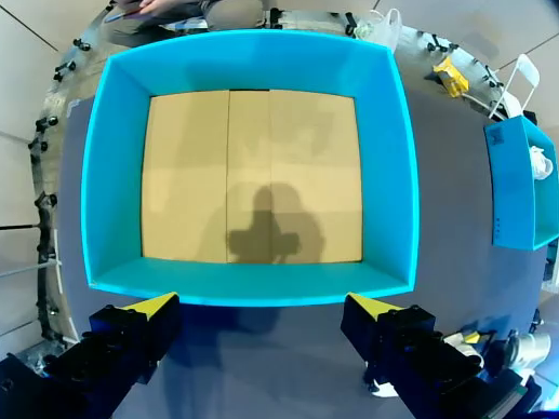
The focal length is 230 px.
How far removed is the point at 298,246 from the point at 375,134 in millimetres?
200

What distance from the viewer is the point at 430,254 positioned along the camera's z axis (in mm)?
367

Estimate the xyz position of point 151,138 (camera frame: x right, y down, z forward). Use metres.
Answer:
(-0.208, -0.118, 0.322)

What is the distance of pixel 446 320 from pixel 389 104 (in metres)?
0.47

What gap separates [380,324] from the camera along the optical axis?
0.07 meters

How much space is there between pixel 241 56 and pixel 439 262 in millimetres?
495

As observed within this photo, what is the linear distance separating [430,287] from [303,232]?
0.30 m

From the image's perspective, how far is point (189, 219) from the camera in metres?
0.33

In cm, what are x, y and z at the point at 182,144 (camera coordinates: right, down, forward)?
(-15.2, -10.4, 32.7)

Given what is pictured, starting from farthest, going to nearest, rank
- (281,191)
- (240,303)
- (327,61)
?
(281,191) → (327,61) → (240,303)

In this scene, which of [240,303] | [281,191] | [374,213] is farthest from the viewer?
[281,191]

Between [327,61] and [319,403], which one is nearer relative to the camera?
[327,61]

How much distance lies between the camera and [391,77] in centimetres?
22.1

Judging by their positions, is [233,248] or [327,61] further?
[233,248]

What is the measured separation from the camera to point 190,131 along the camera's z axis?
0.33 m

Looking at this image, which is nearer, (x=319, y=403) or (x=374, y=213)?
(x=374, y=213)

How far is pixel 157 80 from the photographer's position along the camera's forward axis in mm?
276

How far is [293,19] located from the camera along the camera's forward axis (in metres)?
1.16

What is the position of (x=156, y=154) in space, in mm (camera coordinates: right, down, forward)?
(-197, -89, 323)

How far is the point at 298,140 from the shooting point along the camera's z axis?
0.34 meters

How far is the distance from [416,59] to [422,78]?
17.4cm

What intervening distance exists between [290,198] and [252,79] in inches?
7.59

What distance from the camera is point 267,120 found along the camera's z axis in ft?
1.11
